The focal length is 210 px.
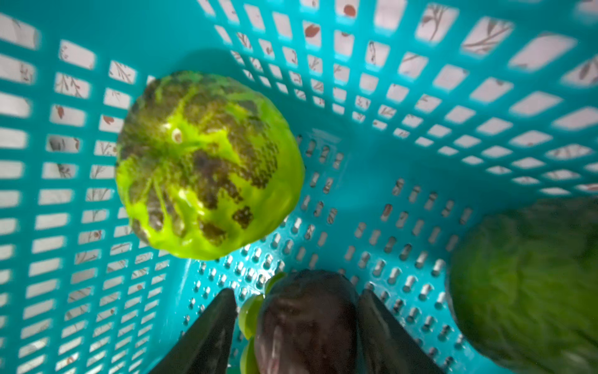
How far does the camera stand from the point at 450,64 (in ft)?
0.203

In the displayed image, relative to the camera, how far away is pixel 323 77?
0.299 feet

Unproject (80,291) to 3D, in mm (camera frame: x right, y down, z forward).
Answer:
(-120, 56, 116)

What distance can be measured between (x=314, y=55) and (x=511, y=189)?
111mm

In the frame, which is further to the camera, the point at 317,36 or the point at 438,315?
the point at 438,315

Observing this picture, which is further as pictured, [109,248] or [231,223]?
[109,248]

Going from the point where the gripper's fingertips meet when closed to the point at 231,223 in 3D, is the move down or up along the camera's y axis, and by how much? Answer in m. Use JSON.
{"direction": "up", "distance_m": 0.037}

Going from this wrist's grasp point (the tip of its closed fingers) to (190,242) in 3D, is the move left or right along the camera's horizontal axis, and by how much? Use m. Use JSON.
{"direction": "left", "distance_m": 0.039}

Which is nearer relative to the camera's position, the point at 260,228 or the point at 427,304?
the point at 260,228

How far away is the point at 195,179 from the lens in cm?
7.0

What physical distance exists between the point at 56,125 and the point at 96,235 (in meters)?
0.060

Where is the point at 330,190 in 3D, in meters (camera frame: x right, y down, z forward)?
(0.021, 0.004, 0.129)

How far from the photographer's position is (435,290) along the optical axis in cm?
11.8

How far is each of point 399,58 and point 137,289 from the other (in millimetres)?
195

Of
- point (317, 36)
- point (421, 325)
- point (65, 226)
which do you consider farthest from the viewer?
point (421, 325)

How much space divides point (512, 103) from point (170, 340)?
248 mm

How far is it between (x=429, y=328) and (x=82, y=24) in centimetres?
20.1

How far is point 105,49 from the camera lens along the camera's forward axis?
0.077 metres

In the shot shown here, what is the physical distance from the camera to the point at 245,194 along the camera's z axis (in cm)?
7.5

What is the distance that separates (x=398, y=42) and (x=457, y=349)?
5.95 inches

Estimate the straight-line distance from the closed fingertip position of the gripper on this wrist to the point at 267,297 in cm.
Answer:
1.5

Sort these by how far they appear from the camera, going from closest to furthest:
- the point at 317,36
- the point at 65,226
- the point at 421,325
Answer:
the point at 317,36, the point at 65,226, the point at 421,325

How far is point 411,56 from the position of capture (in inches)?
2.60

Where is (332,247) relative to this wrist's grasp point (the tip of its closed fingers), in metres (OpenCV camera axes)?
(0.022, -0.014, 0.036)

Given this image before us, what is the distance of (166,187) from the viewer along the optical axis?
0.238ft

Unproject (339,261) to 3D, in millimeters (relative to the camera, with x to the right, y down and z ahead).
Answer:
(27, 45, 131)

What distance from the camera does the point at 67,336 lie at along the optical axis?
11.8 cm
